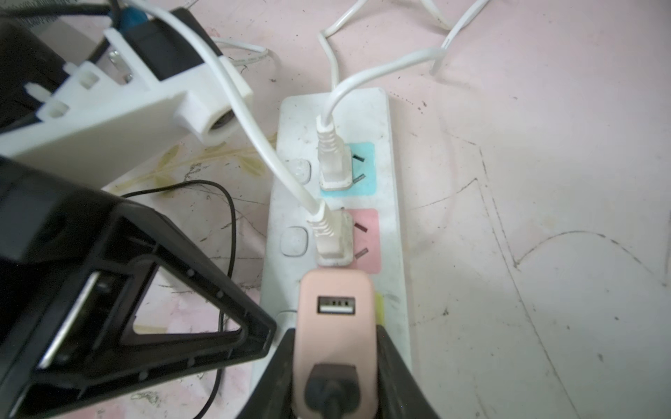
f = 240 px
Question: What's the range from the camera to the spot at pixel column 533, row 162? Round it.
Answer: approx. 6 in

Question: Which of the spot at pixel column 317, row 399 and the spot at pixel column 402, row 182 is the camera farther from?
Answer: the spot at pixel column 402, row 182

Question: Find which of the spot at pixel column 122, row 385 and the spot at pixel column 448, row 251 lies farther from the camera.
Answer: the spot at pixel column 448, row 251

